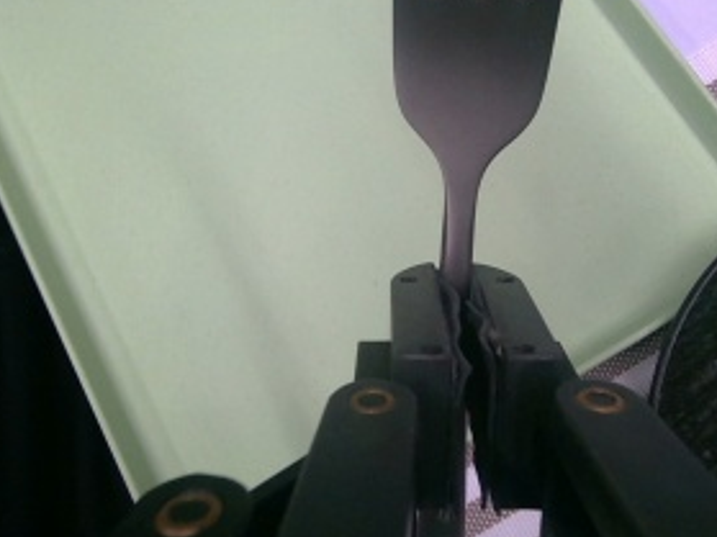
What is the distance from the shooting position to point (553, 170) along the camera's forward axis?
0.223 m

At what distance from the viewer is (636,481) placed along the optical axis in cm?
5.3

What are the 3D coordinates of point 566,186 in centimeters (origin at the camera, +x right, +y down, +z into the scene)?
(8.5, -3.3, 22.1)

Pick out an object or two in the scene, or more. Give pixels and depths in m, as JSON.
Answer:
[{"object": "fork", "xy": [476, 83], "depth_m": 0.093}]

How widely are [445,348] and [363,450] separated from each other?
0.023 metres

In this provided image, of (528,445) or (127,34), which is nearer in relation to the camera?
(528,445)

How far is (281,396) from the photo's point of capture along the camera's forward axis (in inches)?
8.78

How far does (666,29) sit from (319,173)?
16.2 cm

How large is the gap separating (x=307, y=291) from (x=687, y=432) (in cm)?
14.9

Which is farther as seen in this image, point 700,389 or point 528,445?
point 700,389

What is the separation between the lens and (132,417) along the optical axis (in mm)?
231

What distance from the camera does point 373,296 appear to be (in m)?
0.225

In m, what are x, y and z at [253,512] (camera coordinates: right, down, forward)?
(-0.010, 0.024, 0.056)

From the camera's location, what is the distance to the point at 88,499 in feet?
0.795

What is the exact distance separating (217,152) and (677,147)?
19.2 cm

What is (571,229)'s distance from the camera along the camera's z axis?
21.7cm

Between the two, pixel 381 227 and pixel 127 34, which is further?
pixel 127 34

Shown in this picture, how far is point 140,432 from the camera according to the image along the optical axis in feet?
0.753
